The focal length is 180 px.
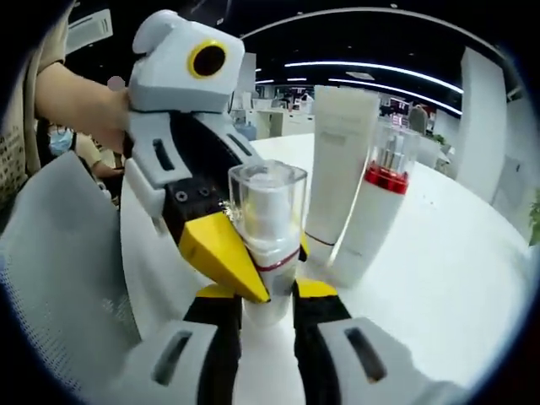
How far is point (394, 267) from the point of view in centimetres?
17.9

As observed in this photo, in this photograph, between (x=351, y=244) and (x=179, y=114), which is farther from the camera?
(x=351, y=244)

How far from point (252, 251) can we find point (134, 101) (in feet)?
0.37

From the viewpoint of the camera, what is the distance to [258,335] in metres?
0.12

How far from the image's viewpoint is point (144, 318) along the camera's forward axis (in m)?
0.12

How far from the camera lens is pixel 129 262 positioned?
17.2 centimetres

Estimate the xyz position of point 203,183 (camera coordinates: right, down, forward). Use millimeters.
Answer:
(-31, -9, 82)

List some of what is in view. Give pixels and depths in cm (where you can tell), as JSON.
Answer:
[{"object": "red-collared pump bottle", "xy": [375, 211], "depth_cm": 11.8}, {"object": "white tabletop", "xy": [439, 278]}, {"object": "white tube", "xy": [338, 169], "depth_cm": 14.5}]

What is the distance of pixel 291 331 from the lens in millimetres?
126

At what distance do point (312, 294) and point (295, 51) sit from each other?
5270mm

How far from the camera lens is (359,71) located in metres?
3.66

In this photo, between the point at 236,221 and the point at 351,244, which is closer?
the point at 236,221

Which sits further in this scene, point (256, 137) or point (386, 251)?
point (256, 137)

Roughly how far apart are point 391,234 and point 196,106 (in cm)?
30.9

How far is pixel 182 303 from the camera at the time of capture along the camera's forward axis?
142mm

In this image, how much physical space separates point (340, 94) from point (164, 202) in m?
0.15

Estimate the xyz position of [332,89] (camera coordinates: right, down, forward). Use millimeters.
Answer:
(54, -95, 122)

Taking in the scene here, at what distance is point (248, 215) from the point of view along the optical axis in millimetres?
73
